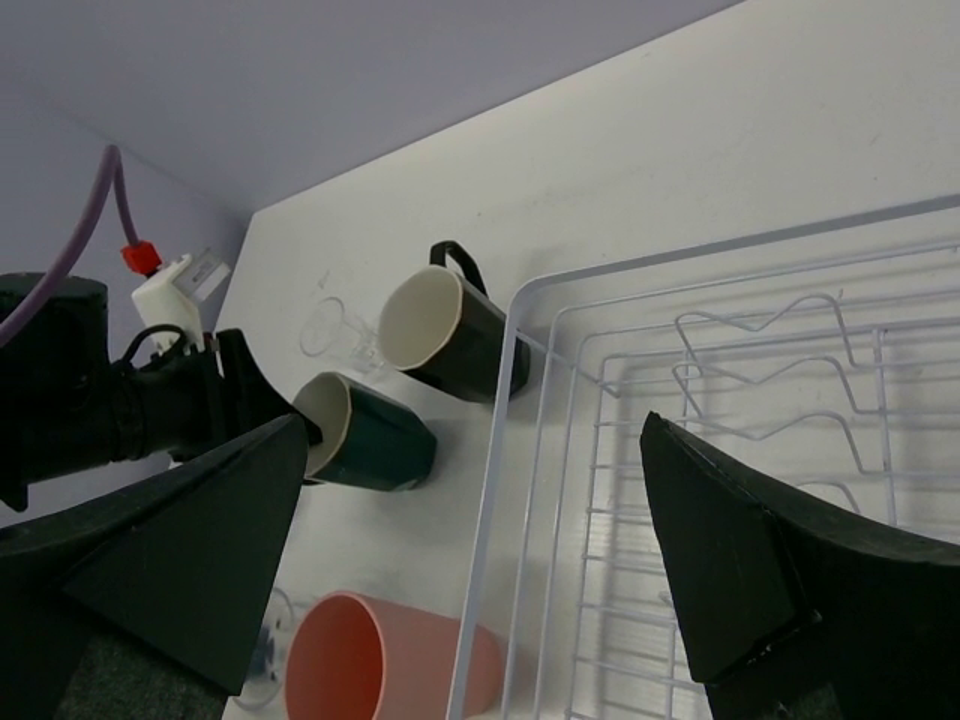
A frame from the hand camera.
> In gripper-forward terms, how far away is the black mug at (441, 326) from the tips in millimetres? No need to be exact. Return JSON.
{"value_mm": 200}
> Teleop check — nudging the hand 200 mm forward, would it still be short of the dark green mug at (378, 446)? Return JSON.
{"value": false}
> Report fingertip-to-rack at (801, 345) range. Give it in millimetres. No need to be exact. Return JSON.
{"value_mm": 302}
